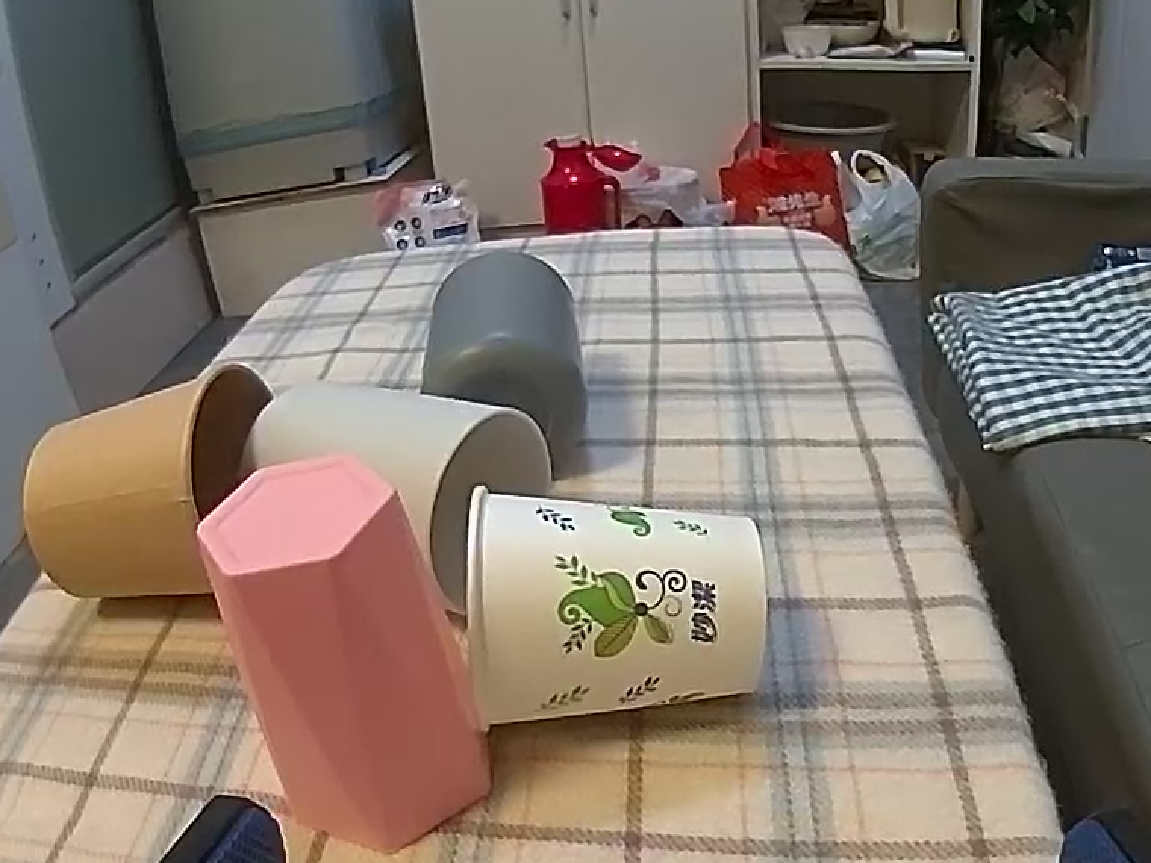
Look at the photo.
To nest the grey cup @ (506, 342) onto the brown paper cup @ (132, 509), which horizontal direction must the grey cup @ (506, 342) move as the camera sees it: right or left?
left
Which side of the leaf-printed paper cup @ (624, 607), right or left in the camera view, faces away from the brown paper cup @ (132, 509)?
right
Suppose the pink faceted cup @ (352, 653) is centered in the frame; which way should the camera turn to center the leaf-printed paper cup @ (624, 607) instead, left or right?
right
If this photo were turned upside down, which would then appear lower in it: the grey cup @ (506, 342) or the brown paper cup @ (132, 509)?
the grey cup
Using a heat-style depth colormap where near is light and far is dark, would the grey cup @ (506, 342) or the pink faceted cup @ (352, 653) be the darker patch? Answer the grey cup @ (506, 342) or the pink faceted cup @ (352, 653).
the grey cup
